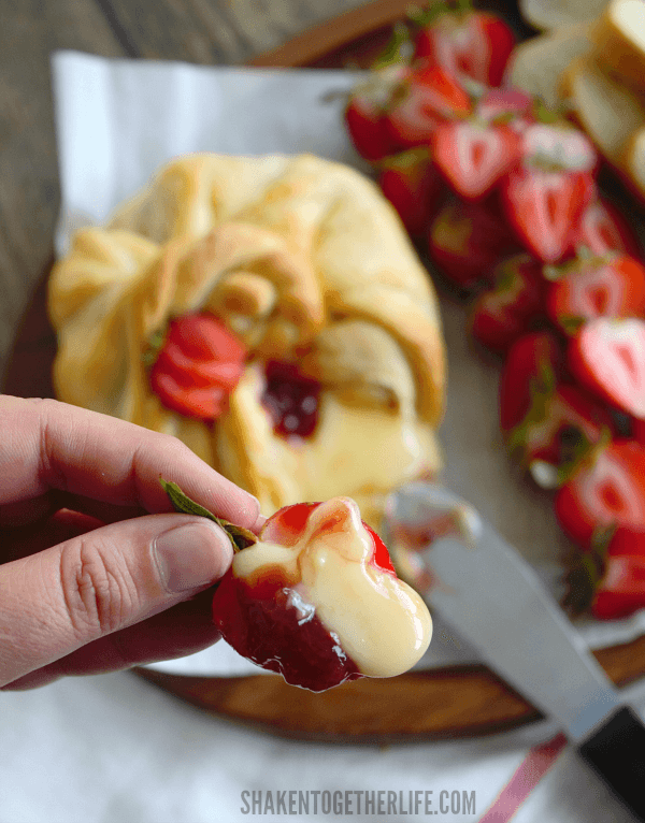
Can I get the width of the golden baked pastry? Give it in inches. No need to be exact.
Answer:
around 5 inches
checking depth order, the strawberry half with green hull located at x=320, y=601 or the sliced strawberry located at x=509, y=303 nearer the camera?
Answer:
the strawberry half with green hull
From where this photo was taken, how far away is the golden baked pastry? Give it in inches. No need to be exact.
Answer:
around 13 inches
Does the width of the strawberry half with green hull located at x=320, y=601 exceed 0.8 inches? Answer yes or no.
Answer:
yes
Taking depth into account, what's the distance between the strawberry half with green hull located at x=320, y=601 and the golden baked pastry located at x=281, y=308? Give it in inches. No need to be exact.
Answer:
around 5 inches
